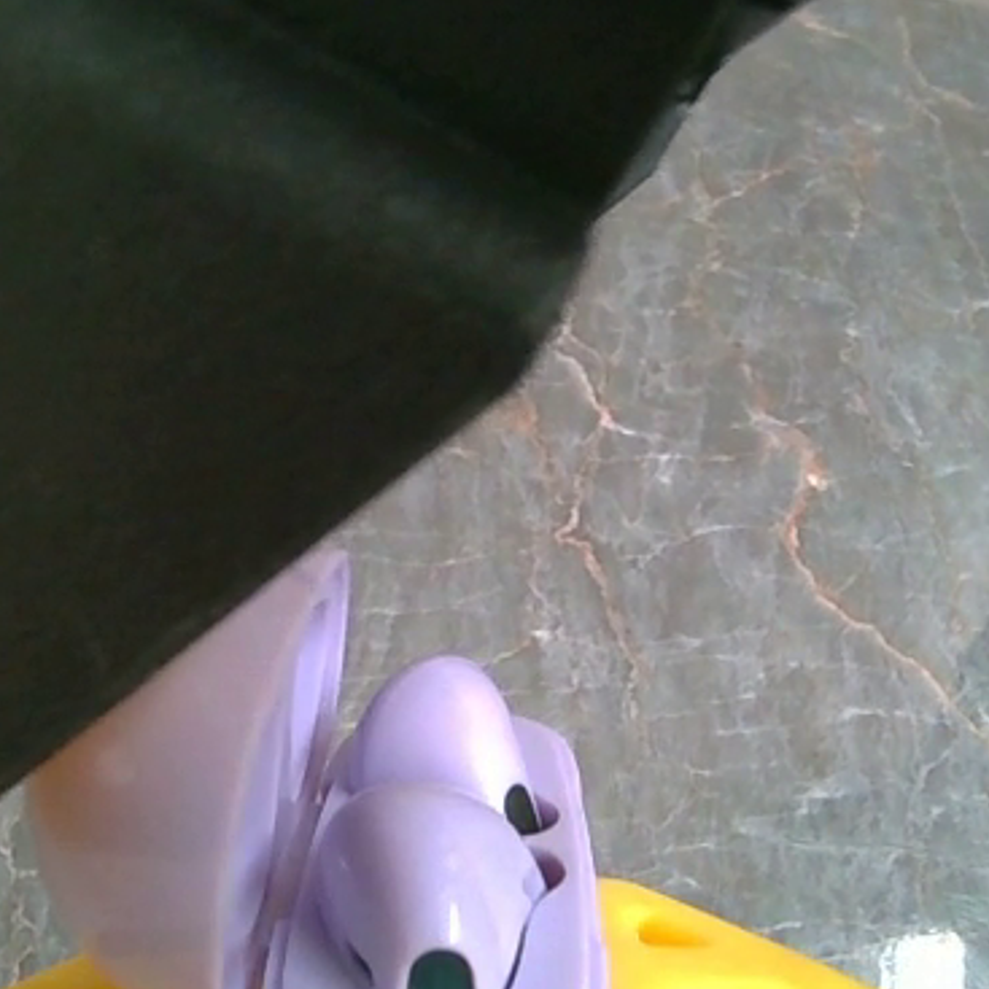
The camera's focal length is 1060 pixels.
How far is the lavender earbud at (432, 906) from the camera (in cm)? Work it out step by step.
True size ≈ 1.3 cm
Edge pixels: (316, 864), (521, 939)
Apparent size = sqrt((521 - 316)^2 + (939 - 864)^2) = 218 px
Distance = focal length * true size / apparent size = 1060 * 1.3 / 218 = 6.3 cm
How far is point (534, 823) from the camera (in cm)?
8.1
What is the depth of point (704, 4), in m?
0.03
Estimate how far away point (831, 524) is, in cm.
31.5
